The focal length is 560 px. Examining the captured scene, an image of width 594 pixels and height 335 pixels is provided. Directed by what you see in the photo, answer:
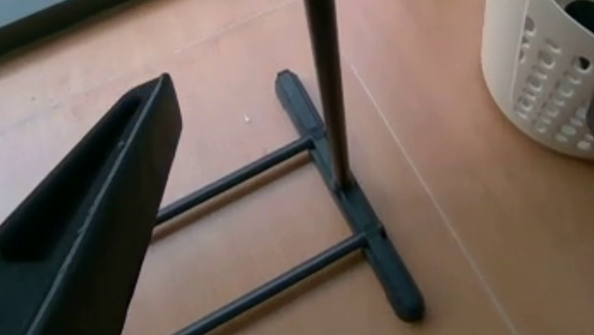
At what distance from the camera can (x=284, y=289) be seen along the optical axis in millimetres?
793

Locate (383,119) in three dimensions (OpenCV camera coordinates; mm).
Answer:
(136, -77, 867)

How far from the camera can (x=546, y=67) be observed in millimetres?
603

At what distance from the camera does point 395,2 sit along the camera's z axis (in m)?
0.928

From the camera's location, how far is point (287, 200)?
85.0cm

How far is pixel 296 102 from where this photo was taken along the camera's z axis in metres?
0.875

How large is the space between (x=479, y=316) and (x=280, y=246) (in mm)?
295

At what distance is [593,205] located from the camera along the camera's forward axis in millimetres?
781

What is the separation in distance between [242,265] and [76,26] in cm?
54.2

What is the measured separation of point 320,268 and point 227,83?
1.157 ft

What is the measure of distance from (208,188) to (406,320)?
0.339m

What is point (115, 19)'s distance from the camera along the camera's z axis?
1.014 meters

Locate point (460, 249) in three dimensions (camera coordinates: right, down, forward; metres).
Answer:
(0.234, 0.117, 0.792)

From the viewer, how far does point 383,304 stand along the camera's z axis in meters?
0.787

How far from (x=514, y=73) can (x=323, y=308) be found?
0.413 metres

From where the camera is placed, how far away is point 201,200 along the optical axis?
84.7cm

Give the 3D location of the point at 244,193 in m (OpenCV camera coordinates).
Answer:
(-0.077, 0.037, 0.862)

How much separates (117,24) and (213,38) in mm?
182
